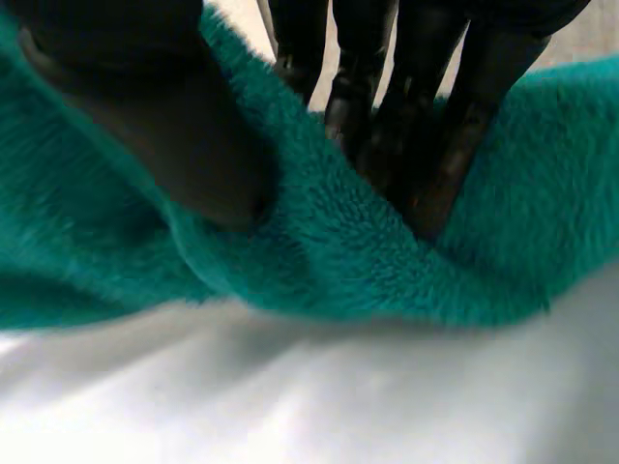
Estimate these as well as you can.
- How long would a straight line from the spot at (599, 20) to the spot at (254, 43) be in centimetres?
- Roughly 58.2cm.
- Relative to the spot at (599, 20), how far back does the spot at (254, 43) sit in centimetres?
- Roughly 32.2cm.
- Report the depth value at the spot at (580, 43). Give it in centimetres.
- Roughly 48.4cm.
